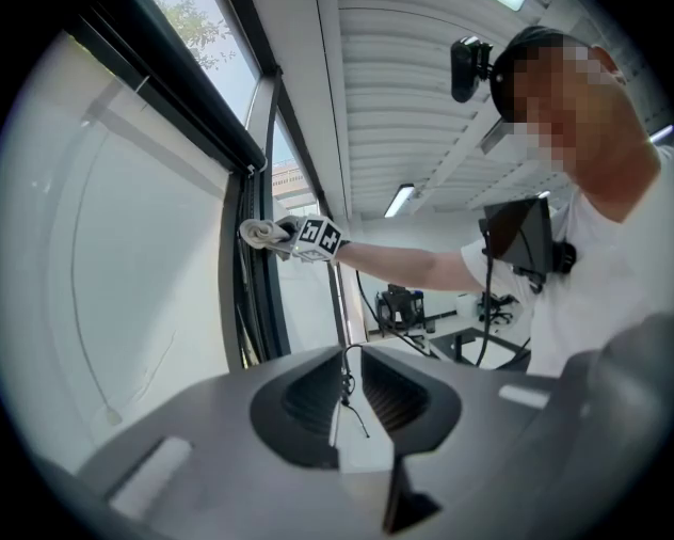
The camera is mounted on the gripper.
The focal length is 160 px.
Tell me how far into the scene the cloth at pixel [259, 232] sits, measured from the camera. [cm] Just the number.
34.3
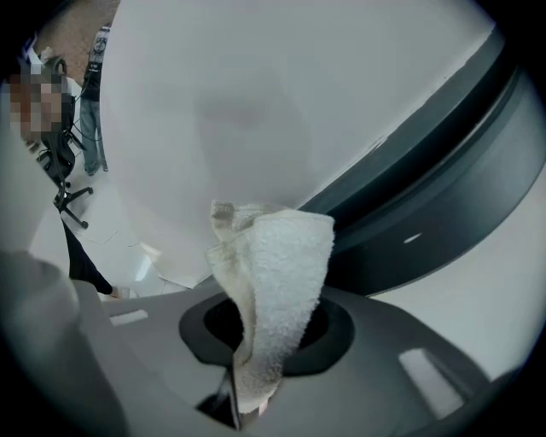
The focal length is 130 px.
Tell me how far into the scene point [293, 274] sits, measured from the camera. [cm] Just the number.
6.1
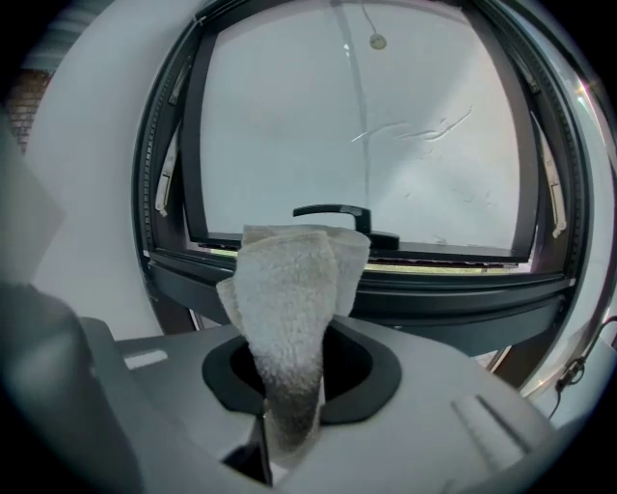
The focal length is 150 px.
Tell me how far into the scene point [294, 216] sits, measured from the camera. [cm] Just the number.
25.8
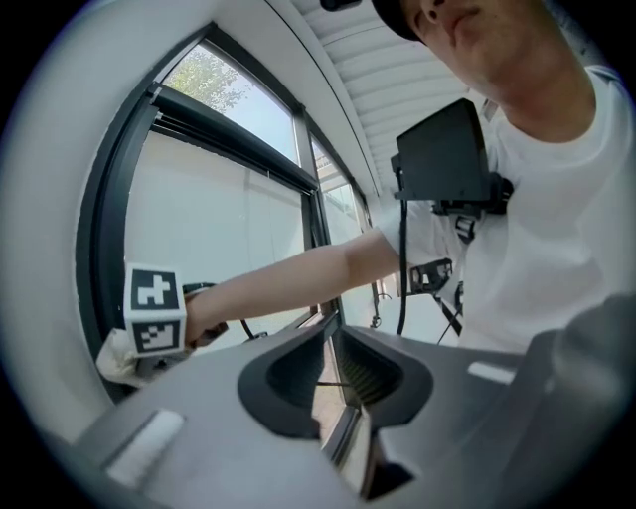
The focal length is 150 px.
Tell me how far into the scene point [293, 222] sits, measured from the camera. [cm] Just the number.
76.7
